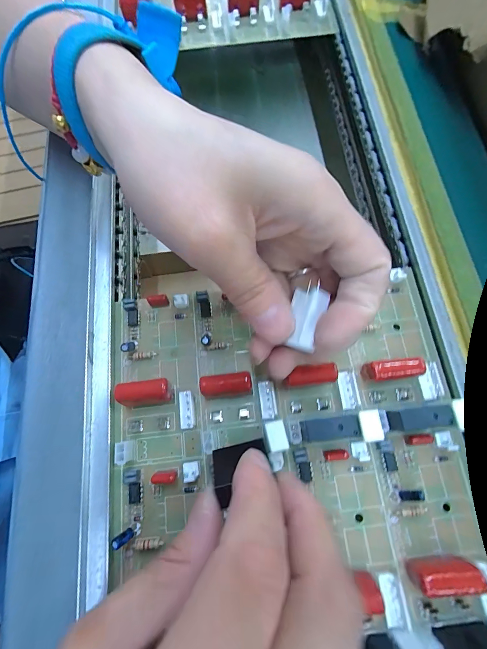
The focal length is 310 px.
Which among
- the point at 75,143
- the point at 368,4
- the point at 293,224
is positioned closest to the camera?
the point at 293,224

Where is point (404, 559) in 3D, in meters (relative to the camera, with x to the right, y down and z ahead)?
(0.078, 0.115, 0.152)

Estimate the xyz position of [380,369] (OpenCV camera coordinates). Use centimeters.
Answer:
(7.2, 2.4, 16.3)

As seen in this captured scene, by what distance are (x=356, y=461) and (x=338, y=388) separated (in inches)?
1.52

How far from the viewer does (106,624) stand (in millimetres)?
90

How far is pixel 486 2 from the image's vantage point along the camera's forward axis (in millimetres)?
193

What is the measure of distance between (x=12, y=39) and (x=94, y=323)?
140 mm

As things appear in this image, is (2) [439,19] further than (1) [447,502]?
Yes

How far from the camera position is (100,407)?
0.564 feet

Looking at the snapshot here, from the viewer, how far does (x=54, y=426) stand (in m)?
0.16

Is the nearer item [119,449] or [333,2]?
[119,449]

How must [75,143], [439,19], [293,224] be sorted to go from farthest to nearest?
1. [439,19]
2. [75,143]
3. [293,224]

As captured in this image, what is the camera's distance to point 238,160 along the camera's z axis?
0.332ft

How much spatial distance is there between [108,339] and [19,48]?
147 mm

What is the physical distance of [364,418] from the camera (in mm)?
148

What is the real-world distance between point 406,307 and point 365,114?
0.525 ft

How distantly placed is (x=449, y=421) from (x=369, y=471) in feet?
0.16

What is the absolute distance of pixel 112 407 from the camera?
17.5cm

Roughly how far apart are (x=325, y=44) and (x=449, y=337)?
27.3 centimetres

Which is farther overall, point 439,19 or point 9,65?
point 439,19

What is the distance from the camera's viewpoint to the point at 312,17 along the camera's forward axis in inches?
10.61

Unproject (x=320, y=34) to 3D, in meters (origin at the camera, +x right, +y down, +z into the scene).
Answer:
(0.068, -0.253, 0.271)

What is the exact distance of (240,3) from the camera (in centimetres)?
26.8
